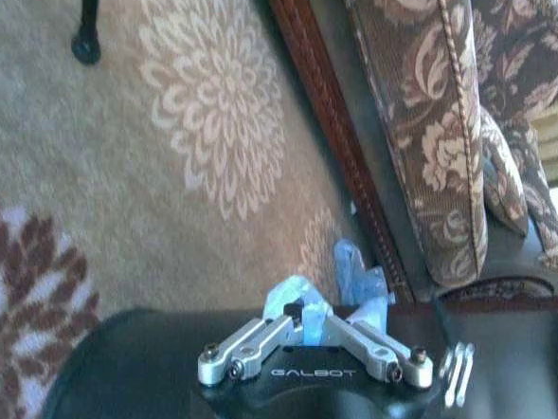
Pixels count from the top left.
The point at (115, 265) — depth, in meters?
0.435 m

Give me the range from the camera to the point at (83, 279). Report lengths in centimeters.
39.9 cm

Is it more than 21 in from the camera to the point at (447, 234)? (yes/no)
yes

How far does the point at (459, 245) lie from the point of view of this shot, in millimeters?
981 mm

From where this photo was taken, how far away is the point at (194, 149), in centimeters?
58.3 cm

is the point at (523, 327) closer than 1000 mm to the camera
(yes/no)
yes

